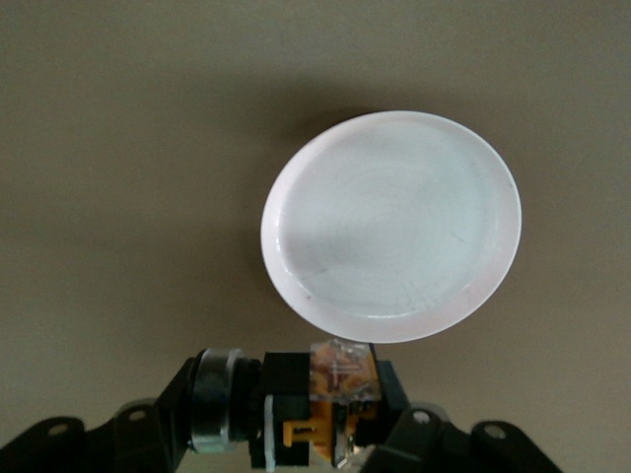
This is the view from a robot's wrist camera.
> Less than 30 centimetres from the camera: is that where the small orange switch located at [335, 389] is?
yes
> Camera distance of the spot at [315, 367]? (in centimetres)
Depth: 13.3 centimetres.
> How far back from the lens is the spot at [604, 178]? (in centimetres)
It's 26.9 centimetres away.
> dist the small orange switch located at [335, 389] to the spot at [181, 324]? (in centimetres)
Approximately 24.3 centimetres.
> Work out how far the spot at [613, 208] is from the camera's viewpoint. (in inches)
I'd estimate 11.0 inches.
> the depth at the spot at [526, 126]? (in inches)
10.0 inches or so.
